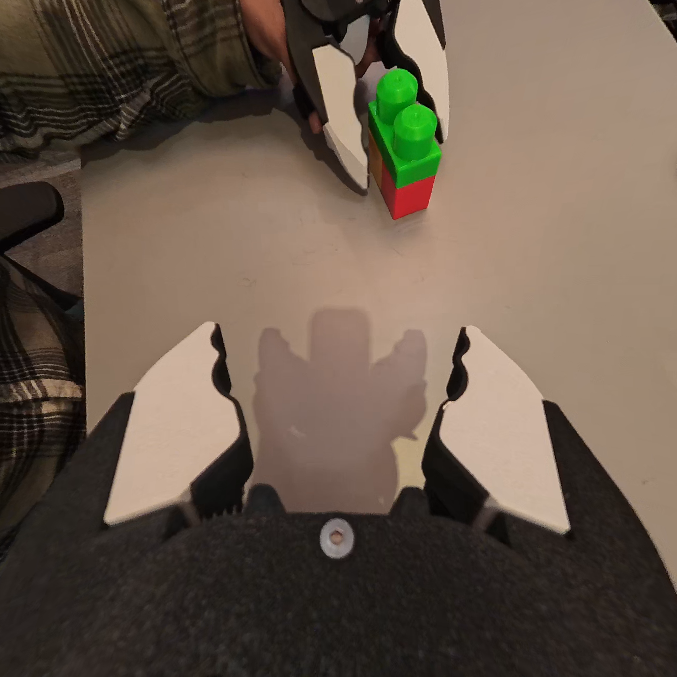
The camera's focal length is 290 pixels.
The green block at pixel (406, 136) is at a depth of 0.181 meters.
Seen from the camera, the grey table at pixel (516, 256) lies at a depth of 0.231 meters.
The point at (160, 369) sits 0.092 meters from the camera.
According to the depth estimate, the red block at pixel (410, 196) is 0.225 meters from the camera.
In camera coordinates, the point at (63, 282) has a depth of 1.189 meters.
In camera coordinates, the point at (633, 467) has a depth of 0.190 meters.
